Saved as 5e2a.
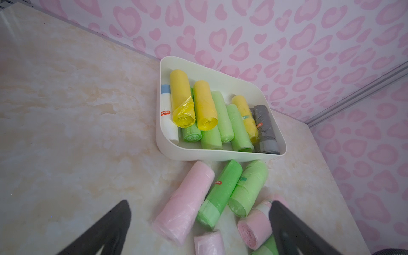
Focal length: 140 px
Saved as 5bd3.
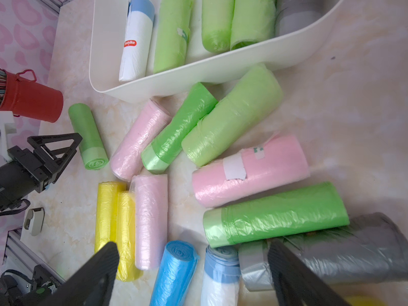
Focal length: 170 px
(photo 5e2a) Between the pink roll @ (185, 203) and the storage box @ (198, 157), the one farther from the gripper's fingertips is the storage box.
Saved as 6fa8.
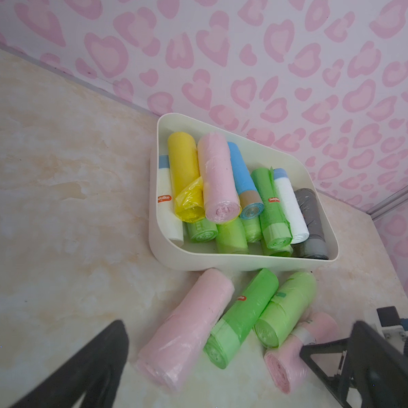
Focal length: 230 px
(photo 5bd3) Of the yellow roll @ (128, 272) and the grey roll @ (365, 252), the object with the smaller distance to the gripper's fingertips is the grey roll.
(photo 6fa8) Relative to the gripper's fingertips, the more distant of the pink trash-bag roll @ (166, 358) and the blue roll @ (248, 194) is the blue roll.
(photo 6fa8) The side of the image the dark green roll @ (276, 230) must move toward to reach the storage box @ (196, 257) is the left.
